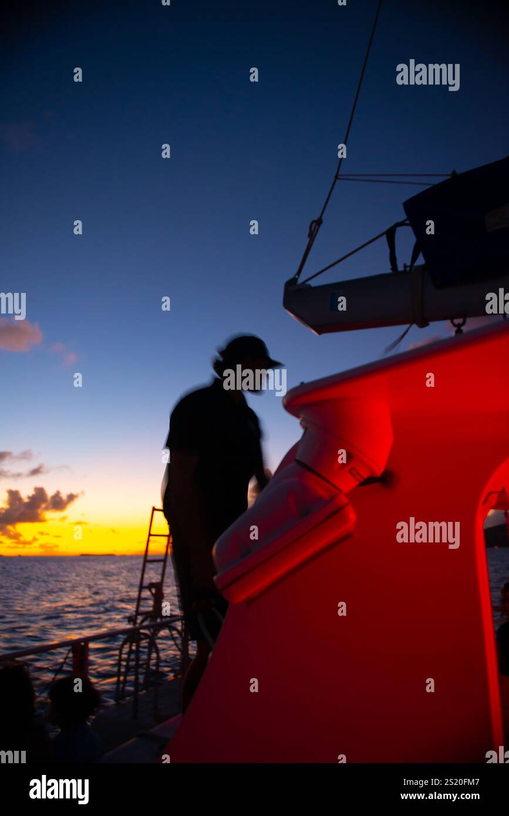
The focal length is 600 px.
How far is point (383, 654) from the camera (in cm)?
157.0
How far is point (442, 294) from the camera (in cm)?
330.3
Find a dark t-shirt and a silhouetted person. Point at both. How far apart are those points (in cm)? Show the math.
Dark t-shirt: pixel (216, 451), depth ≈ 271.9 cm
Silhouetted person: pixel (211, 485), depth ≈ 268.3 cm
Offset across the image ≈ 15.2 cm
Depth offset = 271.9 − 268.3 = 3.6 cm
Total distance = √(offset across the image² + depth offset²) = √(15.2² + 3.6²) = 15.6 cm
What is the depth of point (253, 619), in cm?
173.6
